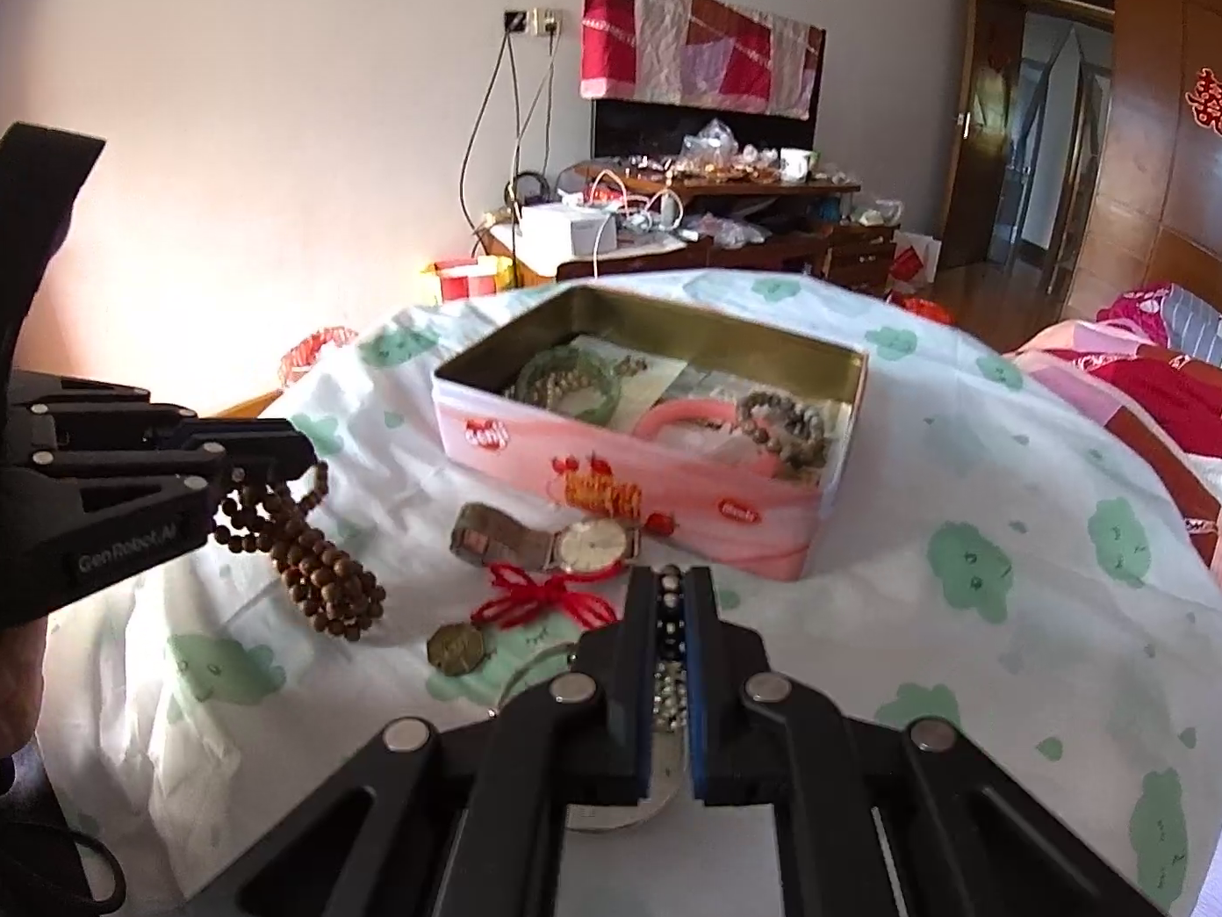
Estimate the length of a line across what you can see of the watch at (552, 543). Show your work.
Actual size ≈ 7.6 cm
Edge pixels: (452, 530), (638, 554)
Apparent size = √((638 - 452)² + (554 - 530)²) = 188 px
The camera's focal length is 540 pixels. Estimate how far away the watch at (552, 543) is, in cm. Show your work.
Depth = focal length × actual size / apparent size = 540 × 7.6 / 188 = 21.8 cm
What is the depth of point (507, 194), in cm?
138.8
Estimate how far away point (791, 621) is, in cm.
19.8
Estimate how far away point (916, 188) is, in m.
2.41
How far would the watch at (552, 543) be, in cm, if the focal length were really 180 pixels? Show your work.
Depth = focal length × actual size / apparent size = 180 × 7.6 / 188 = 7.3 cm
